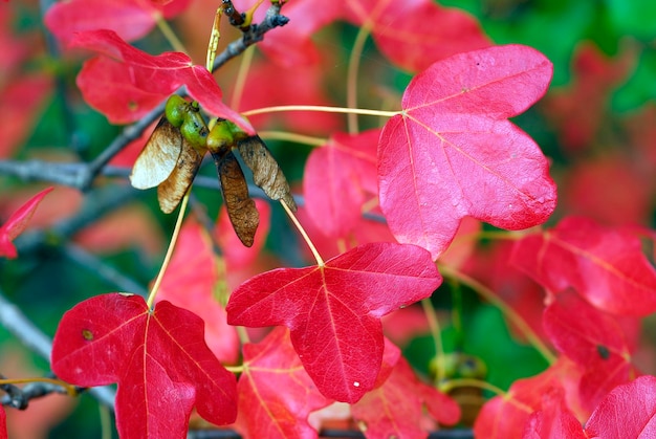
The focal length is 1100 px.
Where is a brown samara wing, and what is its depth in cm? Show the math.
Location: (237, 197)
Endpoints: (222, 151), (252, 244)
Span in pixels = sqrt((252 - 222)**2 + (244 - 151)**2) = 98 px
Physical span ~ 1.9 cm
Depth = focal length * physical span / span in pixels = 1100 * 1.9 / 98 = 21.3 cm
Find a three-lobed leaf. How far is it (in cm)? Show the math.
Location: (337, 310)
Endpoints: (231, 323), (440, 277)
Span in pixels = sqrt((440 - 231)**2 + (323 - 277)**2) = 214 px
Physical span ~ 4.2 cm
Depth = focal length * physical span / span in pixels = 1100 * 4.2 / 214 = 21.6 cm
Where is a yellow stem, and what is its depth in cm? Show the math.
Location: (320, 109)
Endpoints: (244, 111), (399, 111)
Span in pixels = 399 - 244 = 155 px
Physical span ~ 3.1 cm
Depth = focal length * physical span / span in pixels = 1100 * 3.1 / 155 = 22.0 cm
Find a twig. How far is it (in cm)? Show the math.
Location: (158, 111)
Endpoints: (77, 184), (280, 6)
Span in pixels = sqrt((280 - 77)**2 + (184 - 6)**2) = 270 px
Physical span ~ 6.0 cm
Depth = focal length * physical span / span in pixels = 1100 * 6.0 / 270 = 24.4 cm
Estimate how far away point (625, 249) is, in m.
0.263
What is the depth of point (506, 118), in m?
0.222
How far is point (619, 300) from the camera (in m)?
0.259
